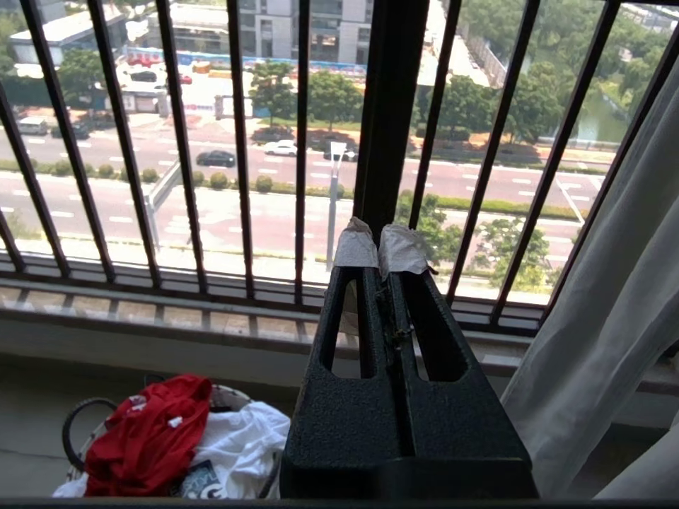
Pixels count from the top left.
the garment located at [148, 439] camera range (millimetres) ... 777
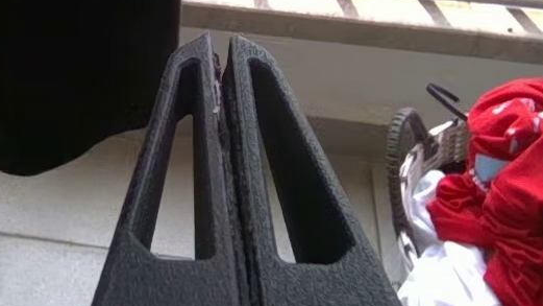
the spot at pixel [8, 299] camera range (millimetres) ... 887
